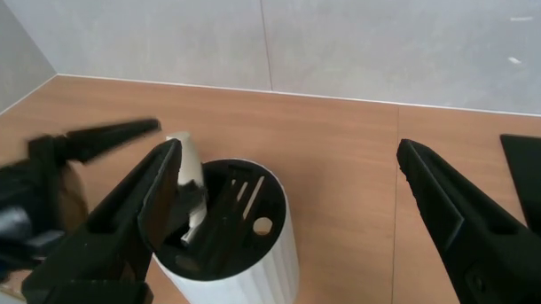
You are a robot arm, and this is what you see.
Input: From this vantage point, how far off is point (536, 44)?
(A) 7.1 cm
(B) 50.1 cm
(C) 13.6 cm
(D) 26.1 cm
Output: B
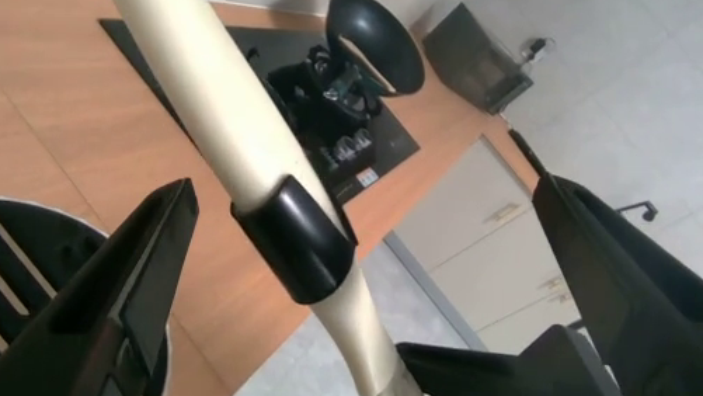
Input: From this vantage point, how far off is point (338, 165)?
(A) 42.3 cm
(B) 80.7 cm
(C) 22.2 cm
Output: B
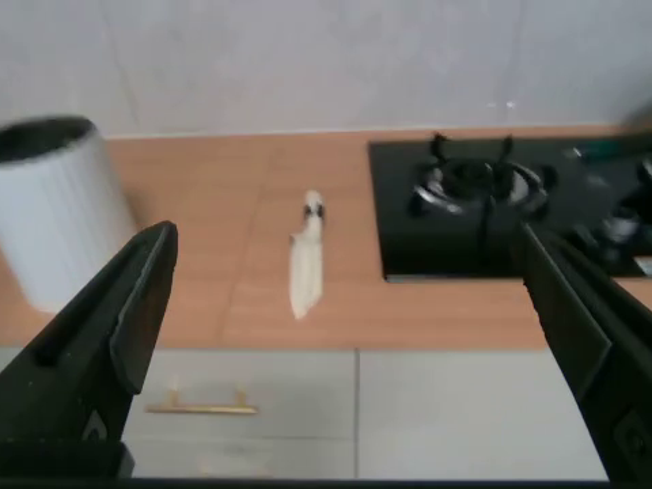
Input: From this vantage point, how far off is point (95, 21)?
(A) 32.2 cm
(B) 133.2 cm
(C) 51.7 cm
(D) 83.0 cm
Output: D
